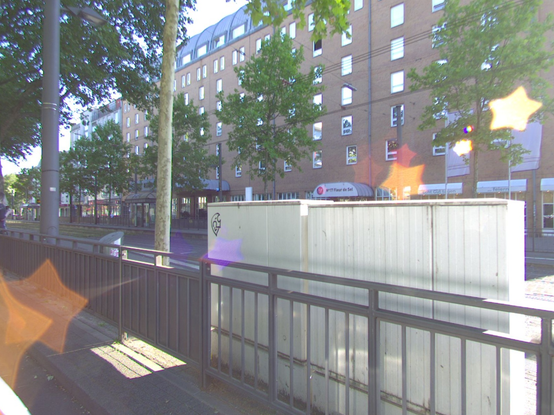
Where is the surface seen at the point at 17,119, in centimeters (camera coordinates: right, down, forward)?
(-1445, -475, 1926)

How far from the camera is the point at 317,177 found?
34.9 m

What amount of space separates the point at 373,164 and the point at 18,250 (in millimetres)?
28189

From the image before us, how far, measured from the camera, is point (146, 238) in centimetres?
2380

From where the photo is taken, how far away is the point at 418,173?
28.3m

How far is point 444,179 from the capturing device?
26995 millimetres

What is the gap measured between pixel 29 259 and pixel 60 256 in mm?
1604

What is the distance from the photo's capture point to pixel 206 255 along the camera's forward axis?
523 inches

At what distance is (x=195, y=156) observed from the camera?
2778 centimetres

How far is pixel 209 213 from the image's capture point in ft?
10.1

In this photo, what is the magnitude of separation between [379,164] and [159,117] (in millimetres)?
28404

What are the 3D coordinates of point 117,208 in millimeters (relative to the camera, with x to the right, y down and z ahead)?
(-30557, 148, 66518)

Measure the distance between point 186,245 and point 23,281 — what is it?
11.4 m

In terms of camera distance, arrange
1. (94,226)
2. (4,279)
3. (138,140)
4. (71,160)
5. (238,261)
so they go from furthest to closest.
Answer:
1. (138,140)
2. (71,160)
3. (94,226)
4. (238,261)
5. (4,279)

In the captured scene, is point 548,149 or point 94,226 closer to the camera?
point 548,149

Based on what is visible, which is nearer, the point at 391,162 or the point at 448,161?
the point at 448,161

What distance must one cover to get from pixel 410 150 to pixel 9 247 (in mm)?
27635

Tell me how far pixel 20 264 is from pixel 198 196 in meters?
42.6

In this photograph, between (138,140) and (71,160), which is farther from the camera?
(138,140)

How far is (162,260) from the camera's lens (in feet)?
33.2

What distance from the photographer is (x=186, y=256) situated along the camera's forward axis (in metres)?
13.2

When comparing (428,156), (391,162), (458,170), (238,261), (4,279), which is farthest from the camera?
(391,162)

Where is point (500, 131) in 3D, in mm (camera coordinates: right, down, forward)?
(8516, -2832, 13557)
